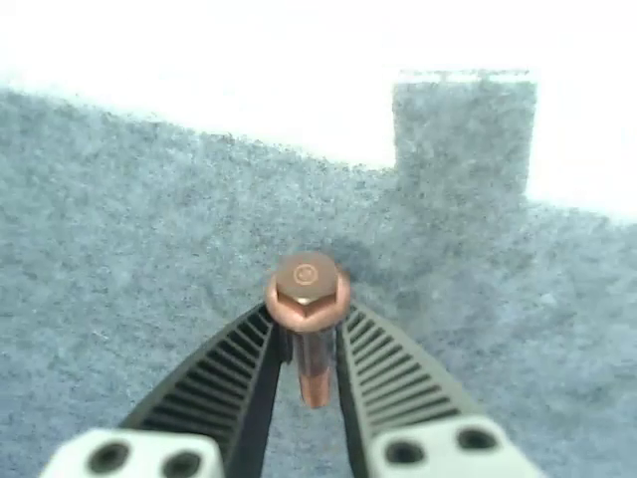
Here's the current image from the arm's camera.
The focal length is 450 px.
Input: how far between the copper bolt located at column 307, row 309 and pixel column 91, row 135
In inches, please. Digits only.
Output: 3.3
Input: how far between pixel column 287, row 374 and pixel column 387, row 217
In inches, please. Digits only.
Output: 3.5
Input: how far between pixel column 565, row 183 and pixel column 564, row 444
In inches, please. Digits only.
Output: 5.4
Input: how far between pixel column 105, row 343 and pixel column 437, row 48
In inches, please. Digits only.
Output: 6.7
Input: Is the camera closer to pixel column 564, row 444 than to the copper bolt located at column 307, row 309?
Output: No
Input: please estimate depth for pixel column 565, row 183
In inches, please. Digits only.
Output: 5.2
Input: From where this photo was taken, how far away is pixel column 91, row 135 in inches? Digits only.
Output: 5.3
